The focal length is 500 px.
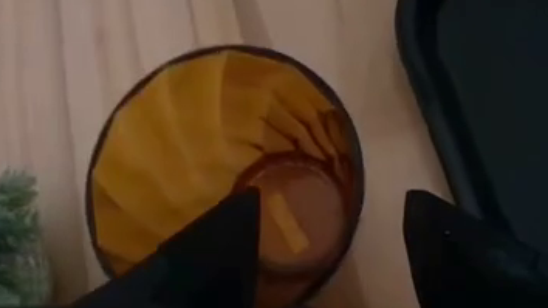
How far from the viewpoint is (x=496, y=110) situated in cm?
23.9

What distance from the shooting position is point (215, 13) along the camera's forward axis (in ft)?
0.957

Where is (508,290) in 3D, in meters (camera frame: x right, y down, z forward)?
(0.031, 0.018, 0.066)

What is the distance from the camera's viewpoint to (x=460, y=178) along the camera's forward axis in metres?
0.220

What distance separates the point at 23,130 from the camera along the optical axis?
30.6 cm

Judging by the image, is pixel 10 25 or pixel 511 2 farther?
pixel 10 25

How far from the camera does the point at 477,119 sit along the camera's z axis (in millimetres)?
240

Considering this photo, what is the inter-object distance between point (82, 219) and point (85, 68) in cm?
9.0

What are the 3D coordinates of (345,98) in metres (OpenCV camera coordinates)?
(0.038, -0.029, 0.260)

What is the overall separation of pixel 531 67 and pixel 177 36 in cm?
19.4

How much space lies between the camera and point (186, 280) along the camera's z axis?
0.066 metres

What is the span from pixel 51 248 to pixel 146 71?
111 millimetres

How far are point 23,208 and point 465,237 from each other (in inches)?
7.63

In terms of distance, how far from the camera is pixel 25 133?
0.305 m

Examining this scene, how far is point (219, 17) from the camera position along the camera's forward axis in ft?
0.953

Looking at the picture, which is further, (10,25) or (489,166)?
(10,25)

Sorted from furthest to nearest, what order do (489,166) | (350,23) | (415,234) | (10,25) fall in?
(10,25) → (350,23) → (489,166) → (415,234)

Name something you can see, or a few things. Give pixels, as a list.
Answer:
- cup (203, 155)
